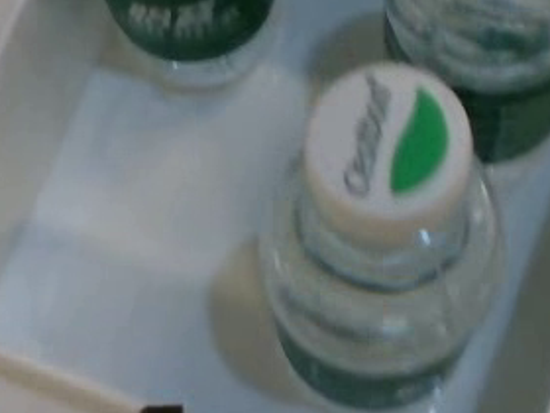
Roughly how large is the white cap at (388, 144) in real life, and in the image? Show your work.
True span ≈ 3.6 cm
Opposite edges: (388, 65), (388, 246)
Span in the image = 246 - 65 = 181 px
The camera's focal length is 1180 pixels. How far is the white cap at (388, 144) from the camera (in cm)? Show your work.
Distance from the camera = focal length * true span / span in the image = 1180 * 3.6 / 181 = 23.5 cm
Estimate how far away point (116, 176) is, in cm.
43.6
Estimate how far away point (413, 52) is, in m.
0.329
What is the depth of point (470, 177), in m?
0.236
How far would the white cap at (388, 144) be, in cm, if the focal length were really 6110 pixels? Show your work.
Distance from the camera = focal length * true span / span in the image = 6110 * 3.6 / 181 = 121.5 cm
